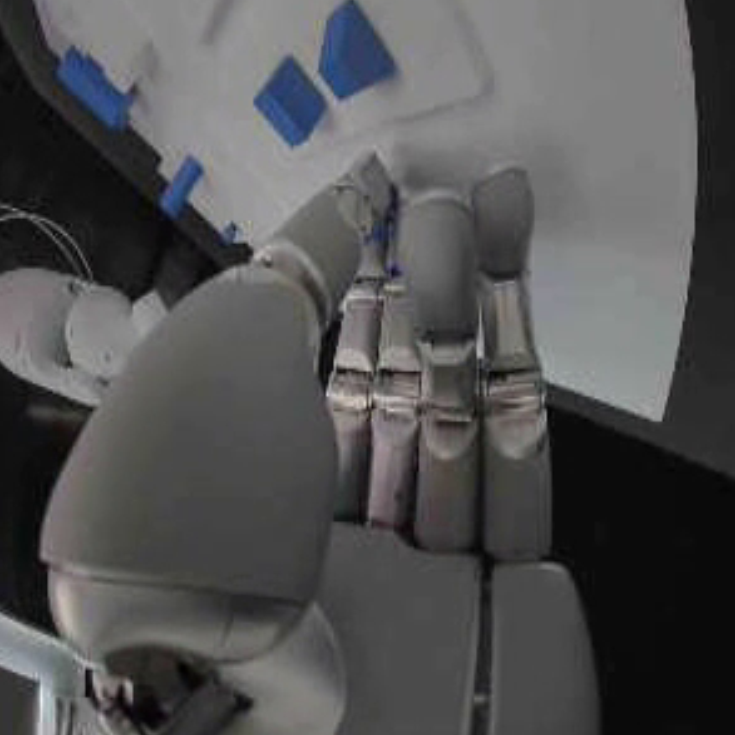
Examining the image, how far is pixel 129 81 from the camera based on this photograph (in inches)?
5.61

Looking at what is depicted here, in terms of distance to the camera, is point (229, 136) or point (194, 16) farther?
point (229, 136)

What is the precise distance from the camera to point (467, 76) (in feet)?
0.246

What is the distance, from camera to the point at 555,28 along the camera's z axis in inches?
2.29

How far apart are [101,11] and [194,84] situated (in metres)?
0.065

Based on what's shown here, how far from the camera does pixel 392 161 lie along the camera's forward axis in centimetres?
12.8

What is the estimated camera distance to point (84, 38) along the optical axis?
4.62 inches

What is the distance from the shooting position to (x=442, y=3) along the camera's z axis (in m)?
0.061

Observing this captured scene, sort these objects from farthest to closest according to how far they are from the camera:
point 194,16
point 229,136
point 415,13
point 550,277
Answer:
point 229,136, point 550,277, point 194,16, point 415,13

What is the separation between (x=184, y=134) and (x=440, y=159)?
0.188 m

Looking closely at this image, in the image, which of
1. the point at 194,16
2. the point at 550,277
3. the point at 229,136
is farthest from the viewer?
the point at 229,136

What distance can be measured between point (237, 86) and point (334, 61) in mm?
86

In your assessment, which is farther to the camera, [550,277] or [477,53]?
[550,277]

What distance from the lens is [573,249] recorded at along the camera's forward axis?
0.113 meters

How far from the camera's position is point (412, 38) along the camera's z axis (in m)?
0.073

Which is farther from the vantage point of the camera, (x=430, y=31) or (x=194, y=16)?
(x=194, y=16)

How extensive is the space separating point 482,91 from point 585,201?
0.046 metres

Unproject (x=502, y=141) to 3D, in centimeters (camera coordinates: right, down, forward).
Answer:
(4.5, -5.4, 9.4)

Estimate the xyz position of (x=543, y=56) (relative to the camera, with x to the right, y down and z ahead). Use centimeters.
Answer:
(4.7, -5.9, 6.6)

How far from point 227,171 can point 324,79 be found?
16.4cm

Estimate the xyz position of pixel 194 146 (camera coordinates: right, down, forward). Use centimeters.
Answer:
(-12.0, -12.6, 19.9)

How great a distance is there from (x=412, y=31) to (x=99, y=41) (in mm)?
191

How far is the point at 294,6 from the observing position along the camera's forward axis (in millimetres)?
78
